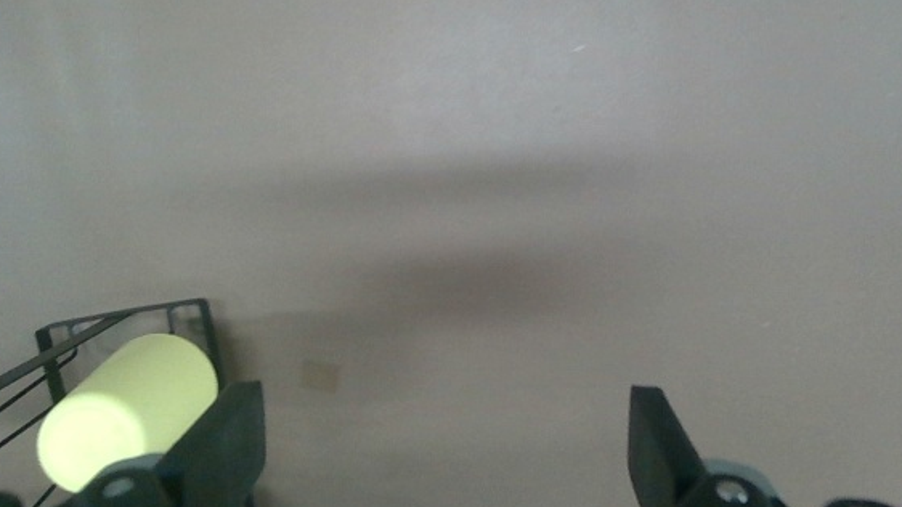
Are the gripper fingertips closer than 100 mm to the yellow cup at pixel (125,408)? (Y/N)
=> N
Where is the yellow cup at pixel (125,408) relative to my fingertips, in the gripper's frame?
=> left by 193 mm / down by 93 mm / forward by 173 mm
